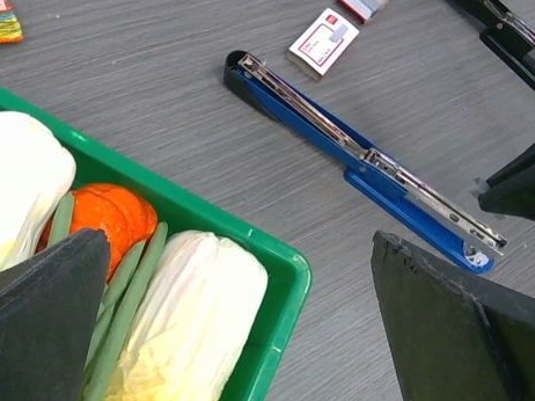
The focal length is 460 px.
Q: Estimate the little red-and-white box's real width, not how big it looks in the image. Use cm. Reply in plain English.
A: To grasp the little red-and-white box, the gripper must open about 3.9 cm.
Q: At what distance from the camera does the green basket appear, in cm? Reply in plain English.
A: The green basket sits 28.8 cm from the camera.
